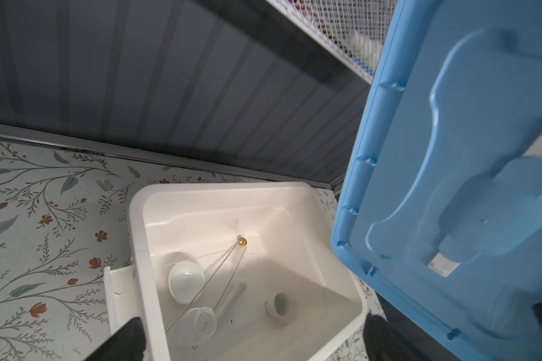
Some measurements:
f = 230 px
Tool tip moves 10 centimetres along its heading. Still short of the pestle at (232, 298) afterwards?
yes
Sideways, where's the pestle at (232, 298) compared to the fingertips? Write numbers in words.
left four centimetres
